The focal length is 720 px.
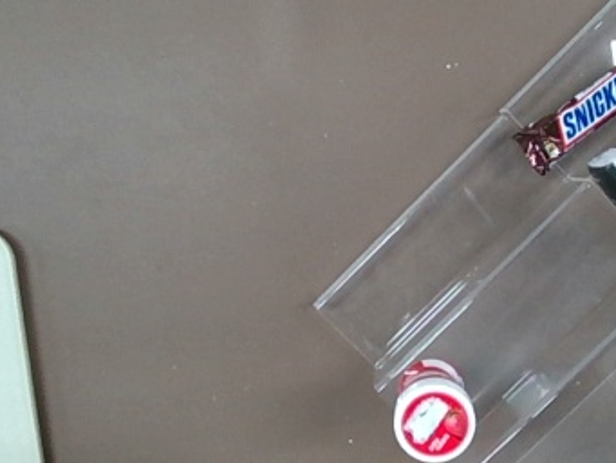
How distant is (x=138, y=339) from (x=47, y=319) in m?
0.08

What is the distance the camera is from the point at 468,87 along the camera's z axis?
23.70 inches

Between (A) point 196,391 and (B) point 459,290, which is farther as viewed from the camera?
(A) point 196,391

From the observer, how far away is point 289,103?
24.63 inches

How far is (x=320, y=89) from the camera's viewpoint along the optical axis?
62.1cm

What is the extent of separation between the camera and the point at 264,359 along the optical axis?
25.21 inches

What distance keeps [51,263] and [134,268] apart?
7.2cm

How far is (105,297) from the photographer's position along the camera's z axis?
66.1cm

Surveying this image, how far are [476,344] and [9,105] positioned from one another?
1.470 feet

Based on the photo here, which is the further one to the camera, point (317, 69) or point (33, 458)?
point (33, 458)

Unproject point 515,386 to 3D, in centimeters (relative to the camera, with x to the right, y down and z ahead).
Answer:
(17.8, 13.3, 59.4)

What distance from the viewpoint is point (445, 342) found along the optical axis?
60.6 centimetres

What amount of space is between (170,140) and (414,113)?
0.688ft

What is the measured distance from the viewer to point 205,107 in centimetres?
63.6

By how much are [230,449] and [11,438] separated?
0.638 ft

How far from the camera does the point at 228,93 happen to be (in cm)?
63.3

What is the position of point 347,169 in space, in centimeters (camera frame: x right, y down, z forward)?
(3.5, -5.3, 62.2)

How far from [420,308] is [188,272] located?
0.20 metres

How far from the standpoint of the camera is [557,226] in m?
0.59

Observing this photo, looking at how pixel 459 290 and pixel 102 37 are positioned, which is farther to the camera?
pixel 102 37

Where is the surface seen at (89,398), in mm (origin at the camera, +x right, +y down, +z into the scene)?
(-192, 150, 667)
